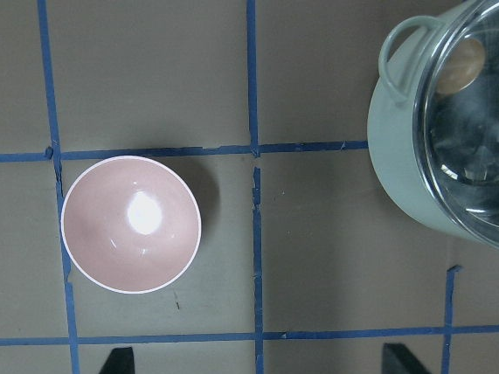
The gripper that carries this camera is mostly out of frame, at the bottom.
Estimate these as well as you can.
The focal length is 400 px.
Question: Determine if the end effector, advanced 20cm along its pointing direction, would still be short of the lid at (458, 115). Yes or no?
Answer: Yes

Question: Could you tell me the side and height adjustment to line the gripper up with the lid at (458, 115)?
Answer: 23.5cm to the right; 13.0cm up

